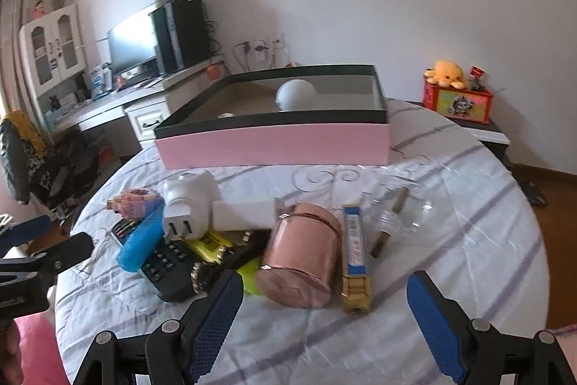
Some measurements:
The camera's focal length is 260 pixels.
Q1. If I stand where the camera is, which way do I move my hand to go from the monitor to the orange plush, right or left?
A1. Right

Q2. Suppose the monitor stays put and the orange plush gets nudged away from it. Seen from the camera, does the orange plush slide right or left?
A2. Right

